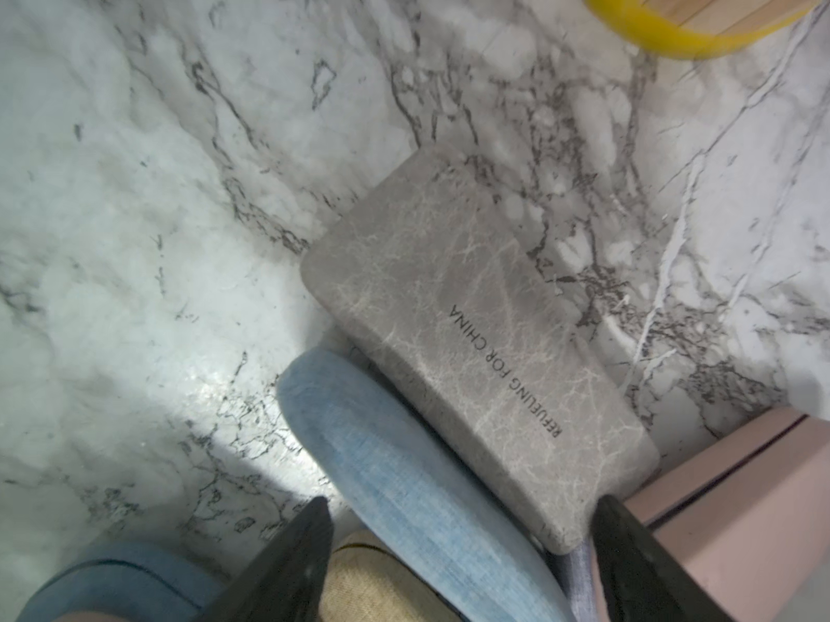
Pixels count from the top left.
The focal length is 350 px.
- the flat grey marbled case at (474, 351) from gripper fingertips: 5.0 centimeters
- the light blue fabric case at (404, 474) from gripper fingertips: 1.8 centimeters
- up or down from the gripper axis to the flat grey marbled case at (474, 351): up
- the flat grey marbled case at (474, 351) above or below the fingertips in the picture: above
